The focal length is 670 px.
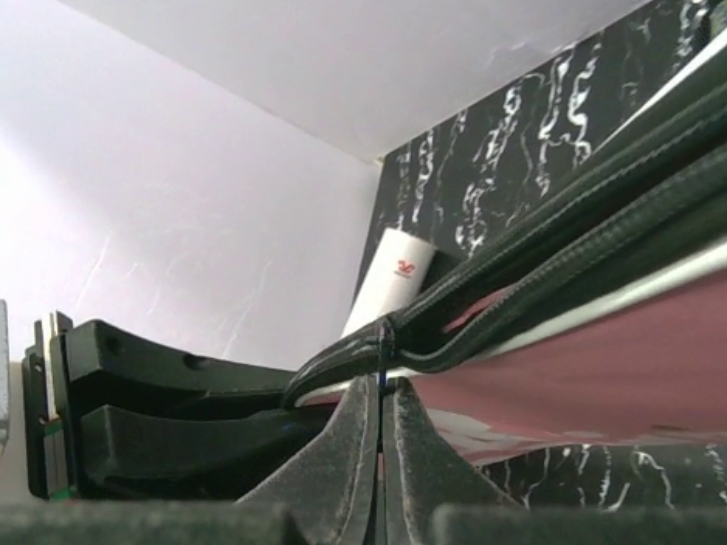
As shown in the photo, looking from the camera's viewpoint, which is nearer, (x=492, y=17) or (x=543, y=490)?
(x=543, y=490)

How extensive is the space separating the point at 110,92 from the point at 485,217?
50.4 cm

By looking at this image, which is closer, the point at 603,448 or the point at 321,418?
the point at 321,418

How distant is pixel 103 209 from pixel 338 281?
339 millimetres

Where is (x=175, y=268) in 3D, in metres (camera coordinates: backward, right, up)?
(-0.873, -0.240, 0.004)

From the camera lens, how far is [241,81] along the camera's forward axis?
953 millimetres

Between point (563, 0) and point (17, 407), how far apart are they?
0.656 m

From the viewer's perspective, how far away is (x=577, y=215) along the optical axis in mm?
102

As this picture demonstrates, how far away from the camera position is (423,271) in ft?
2.569

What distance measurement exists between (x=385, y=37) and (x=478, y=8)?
0.124 m

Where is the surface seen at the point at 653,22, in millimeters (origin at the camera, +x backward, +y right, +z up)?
(-640, 278, 240)

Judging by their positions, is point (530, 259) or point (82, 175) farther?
point (82, 175)

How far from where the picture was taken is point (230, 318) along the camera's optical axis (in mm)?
899

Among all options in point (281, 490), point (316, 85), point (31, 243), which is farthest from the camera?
point (316, 85)

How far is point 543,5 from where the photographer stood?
70.3 centimetres

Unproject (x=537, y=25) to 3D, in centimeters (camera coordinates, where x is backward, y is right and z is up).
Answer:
(-72.9, 18.8, 26.7)

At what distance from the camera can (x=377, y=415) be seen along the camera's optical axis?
0.383 feet

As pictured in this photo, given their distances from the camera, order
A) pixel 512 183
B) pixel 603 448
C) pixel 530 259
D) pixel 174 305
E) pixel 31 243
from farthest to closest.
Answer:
pixel 174 305
pixel 31 243
pixel 512 183
pixel 603 448
pixel 530 259

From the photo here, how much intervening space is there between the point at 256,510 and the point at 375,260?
29.66 inches

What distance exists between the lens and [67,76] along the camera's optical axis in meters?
0.852

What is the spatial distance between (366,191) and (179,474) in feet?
2.831

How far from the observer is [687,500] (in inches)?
17.08

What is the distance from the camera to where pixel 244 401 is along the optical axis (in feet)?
0.822
